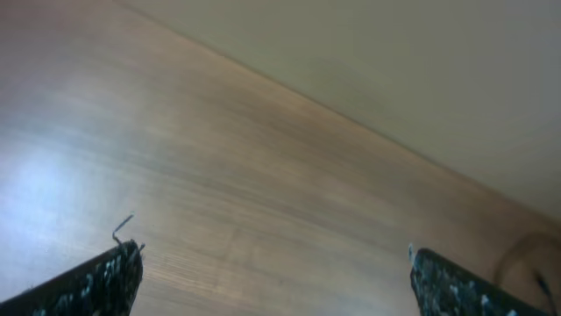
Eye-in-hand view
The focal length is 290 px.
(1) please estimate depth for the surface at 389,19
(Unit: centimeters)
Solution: 38.4 cm
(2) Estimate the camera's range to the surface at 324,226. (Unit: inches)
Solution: 19.2 in
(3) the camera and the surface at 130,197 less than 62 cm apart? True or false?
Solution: true
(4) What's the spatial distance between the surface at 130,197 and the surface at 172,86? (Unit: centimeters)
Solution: 19.3 cm
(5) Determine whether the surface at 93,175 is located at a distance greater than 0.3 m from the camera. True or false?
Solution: true
